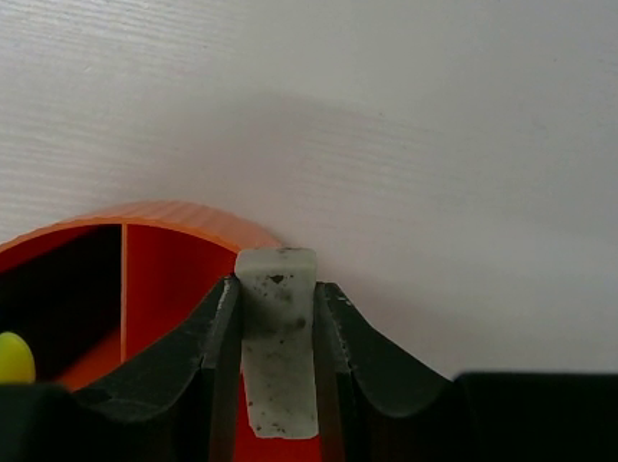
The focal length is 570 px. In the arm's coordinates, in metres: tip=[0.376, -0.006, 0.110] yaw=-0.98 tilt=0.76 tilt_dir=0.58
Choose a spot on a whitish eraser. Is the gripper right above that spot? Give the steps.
Whitish eraser: at (279, 360)
Where the gripper would land: (276, 292)
Gap right in the picture ≈ 0.000 m
Gap up in the picture ≈ -0.016 m
Picture right, in the arm's axes = (cos(yaw), sin(yaw)) = (cos(-0.98), sin(-0.98)) = (0.557, -0.830)
Picture up, in the arm's axes = (-sin(yaw), cos(yaw)) = (0.830, 0.557)
Move = gap right * picture right + gap up * picture up = 0.000 * (0.557, -0.830) + (-0.016) * (0.830, 0.557) = (-0.013, -0.009) m
New position = tip + move = (0.376, -0.006) + (-0.013, -0.009) = (0.363, -0.015) m
Length of the move = sqrt((-0.013)^2 + (-0.009)^2) = 0.016 m
Lined up (within 0.02 m)? 0.016 < 0.02, so yes
